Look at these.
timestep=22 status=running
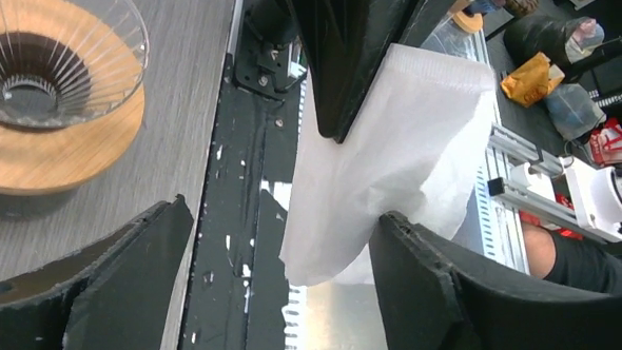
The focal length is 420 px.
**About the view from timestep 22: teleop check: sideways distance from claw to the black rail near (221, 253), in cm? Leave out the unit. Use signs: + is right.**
-6

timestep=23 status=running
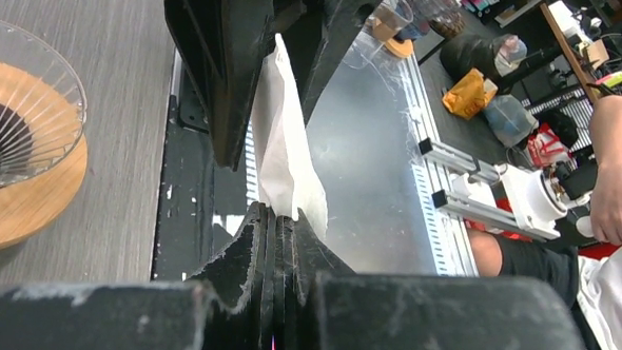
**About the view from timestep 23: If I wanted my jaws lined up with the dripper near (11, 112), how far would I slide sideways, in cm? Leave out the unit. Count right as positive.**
-16

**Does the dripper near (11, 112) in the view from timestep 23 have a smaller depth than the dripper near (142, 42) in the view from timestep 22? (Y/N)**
N

